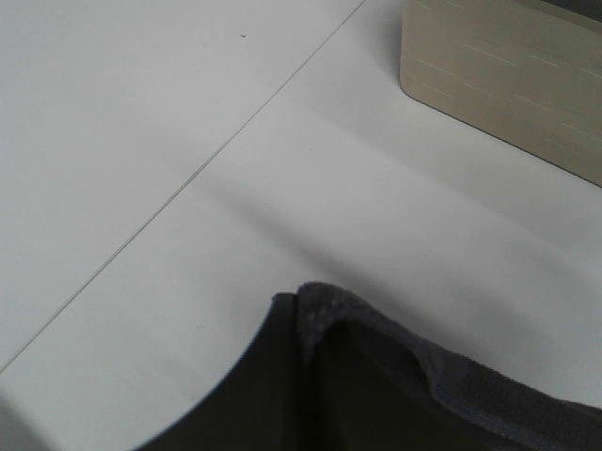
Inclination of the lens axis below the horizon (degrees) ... 68
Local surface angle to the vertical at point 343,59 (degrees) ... 90
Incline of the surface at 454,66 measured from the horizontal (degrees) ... 89
